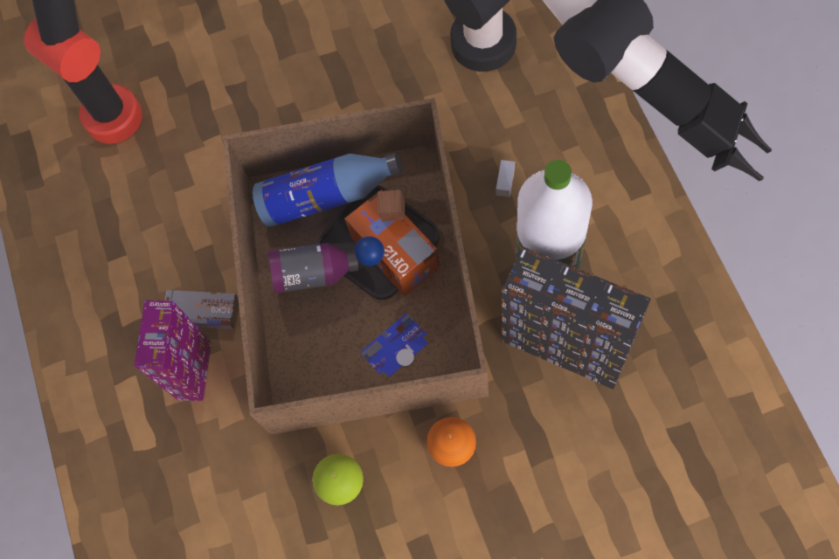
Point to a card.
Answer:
[393,343]

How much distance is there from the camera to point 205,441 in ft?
4.434

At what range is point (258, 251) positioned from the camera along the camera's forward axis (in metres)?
1.443

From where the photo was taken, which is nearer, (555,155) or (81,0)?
(555,155)

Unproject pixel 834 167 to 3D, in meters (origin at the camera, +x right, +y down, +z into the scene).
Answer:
(0.946, -0.256, 2.266)

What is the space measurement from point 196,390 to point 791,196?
1.499 m

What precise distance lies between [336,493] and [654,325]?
0.485m

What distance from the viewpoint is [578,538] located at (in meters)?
1.268

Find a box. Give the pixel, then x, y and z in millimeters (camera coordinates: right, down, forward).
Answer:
(570,316), at (175, 43, 1156)

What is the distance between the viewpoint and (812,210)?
7.327 feet

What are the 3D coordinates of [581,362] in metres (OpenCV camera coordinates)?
(0.210, 0.107, 1.286)

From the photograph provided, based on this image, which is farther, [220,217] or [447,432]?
[220,217]

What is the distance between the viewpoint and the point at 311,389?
1.362 metres

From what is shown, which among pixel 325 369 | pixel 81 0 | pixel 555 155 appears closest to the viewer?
pixel 325 369

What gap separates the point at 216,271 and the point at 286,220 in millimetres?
129

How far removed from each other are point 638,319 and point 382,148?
0.507m

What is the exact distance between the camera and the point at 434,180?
57.53 inches

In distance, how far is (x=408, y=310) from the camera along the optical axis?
139.2 centimetres

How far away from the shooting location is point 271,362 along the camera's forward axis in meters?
1.381
